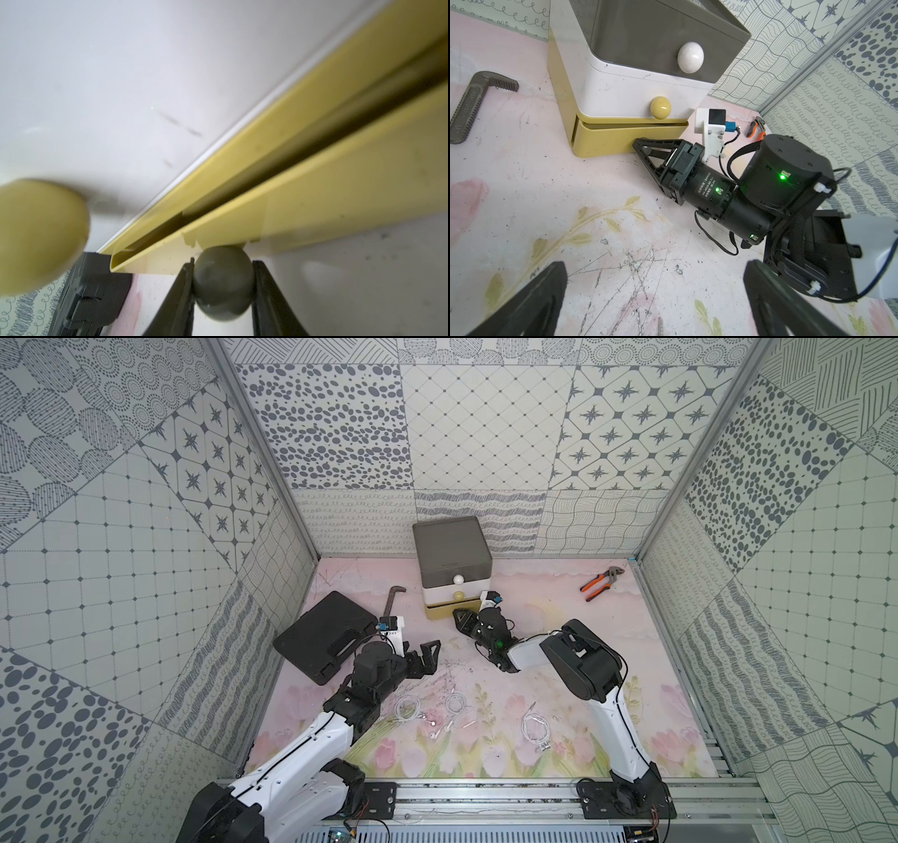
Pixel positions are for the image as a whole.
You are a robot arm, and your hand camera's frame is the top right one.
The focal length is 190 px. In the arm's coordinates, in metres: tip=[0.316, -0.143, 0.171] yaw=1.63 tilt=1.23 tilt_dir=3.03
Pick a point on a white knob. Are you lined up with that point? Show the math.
White knob: pixel (690, 57)
Where the gripper would land if lowered vertically: (594, 308)
Offset right in the image ≈ 0.025 m
Offset up in the image ≈ 0.187 m
Image right, in the arm's axes = (cos(yaw), sin(yaw)) = (cos(1.63), sin(1.63)) = (-0.059, 0.998)
Image up, in the arm's axes = (-sin(yaw), cos(yaw)) = (-0.998, -0.059)
Move = offset right × image right + offset up × image up = 0.025 × (-0.059, 0.998) + 0.187 × (-0.998, -0.059) = (-0.188, 0.014) m
New position = tip + move = (0.316, -0.143) + (-0.188, 0.014) = (0.128, -0.129) m
Distance to move = √((-0.188)² + 0.014²) = 0.189 m
Lined up (within 0.02 m)? 0.189 ≥ 0.02, so no
